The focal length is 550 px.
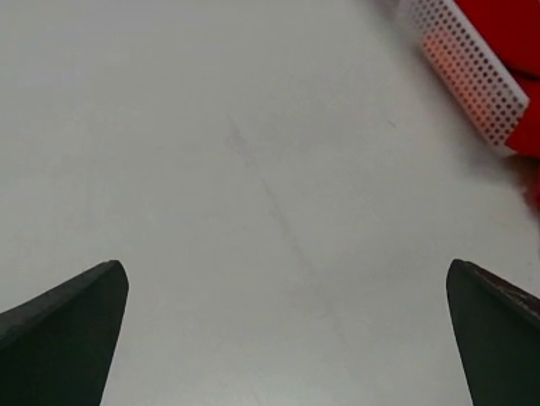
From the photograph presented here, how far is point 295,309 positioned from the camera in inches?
20.37

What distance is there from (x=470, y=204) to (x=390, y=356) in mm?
243

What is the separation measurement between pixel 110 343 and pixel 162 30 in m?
0.57

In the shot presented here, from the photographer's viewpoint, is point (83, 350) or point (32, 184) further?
point (32, 184)

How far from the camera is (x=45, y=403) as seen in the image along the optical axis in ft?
0.34

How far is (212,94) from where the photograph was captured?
0.62m

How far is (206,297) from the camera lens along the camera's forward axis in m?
0.50

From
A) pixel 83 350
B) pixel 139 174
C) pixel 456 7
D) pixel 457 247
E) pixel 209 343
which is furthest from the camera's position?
pixel 456 7

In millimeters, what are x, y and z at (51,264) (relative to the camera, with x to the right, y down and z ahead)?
(-187, 52, 469)

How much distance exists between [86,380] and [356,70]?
0.66 metres

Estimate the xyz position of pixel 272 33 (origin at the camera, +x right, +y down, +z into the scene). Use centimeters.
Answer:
(0.1, -21.9, 71.4)

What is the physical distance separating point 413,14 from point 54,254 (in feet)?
1.97

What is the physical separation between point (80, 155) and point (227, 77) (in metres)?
0.20

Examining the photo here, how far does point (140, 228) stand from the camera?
51.1 cm

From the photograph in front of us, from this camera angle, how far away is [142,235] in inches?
20.00

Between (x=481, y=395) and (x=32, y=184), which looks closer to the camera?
(x=481, y=395)

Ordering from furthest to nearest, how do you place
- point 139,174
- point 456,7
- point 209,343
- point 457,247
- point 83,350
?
point 456,7, point 457,247, point 139,174, point 209,343, point 83,350

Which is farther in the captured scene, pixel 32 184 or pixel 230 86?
pixel 230 86

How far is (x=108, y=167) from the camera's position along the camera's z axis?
0.53 metres

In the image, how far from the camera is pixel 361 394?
1.622 ft

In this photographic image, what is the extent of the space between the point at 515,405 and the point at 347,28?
28.56 inches

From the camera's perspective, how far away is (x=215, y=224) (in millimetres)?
538

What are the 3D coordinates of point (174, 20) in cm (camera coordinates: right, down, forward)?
(-11.7, -21.9, 66.5)
